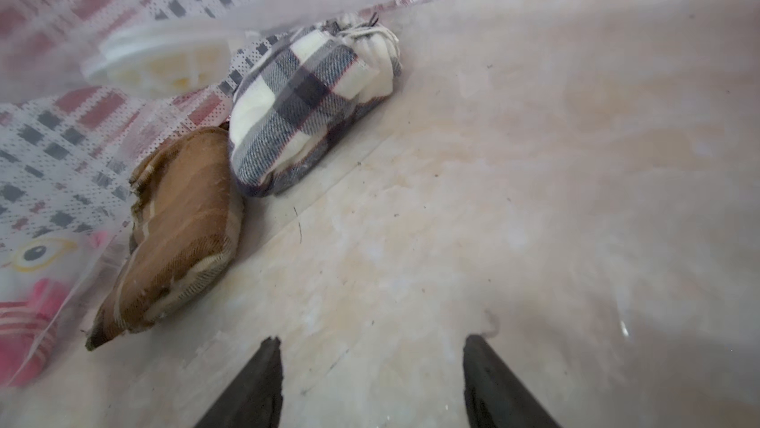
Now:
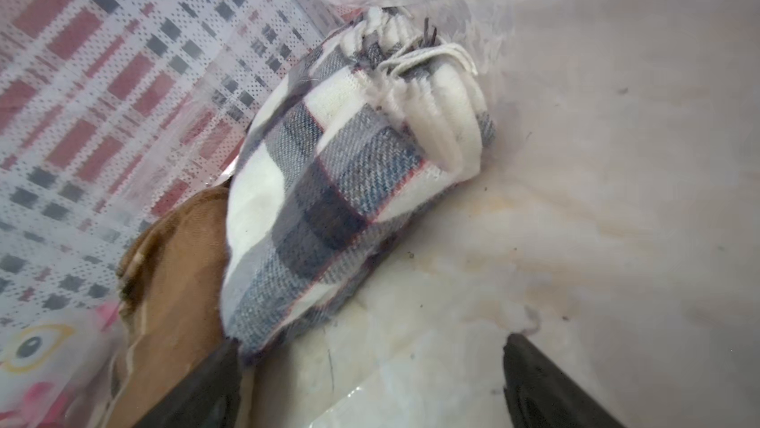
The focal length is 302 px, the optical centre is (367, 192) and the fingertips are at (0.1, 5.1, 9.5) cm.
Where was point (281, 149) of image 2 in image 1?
[273, 77]
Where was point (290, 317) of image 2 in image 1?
[280, 159]
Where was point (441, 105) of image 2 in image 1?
[371, 48]
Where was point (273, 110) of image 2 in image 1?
[267, 58]
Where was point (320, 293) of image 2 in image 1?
[299, 143]
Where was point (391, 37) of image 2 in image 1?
[345, 21]
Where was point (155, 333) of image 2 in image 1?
[166, 209]
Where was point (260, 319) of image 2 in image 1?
[262, 156]
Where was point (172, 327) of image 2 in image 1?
[182, 205]
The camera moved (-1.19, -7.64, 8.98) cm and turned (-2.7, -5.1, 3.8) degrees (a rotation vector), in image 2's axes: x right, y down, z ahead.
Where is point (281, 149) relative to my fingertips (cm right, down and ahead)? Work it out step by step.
Same point in image 1: (273, 77)
Lens distortion: small, but non-square pixels can throw off triangulation
Depth ≈ 20.3 cm
Right of the camera ≈ -5.8 cm
Down from the camera ≈ -2.7 cm
Offset = (right, down, depth) − fingertips = (-5.8, -2.7, 20.3) − (0.1, 5.1, 9.5) = (-5.9, -7.8, 10.8) cm
Between the fingers? no
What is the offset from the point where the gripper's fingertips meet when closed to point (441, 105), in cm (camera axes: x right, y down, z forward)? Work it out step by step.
Same point in image 1: (371, 48)
Lens distortion: small, but non-square pixels can throw off triangulation
Depth ≈ 16.0 cm
Right of the camera ≈ 3.9 cm
Down from the camera ≈ -4.3 cm
Offset = (right, down, depth) − fingertips = (3.9, -4.3, 16.0) − (0.1, 5.1, 9.5) = (3.8, -9.4, 6.5) cm
Between the fingers? no
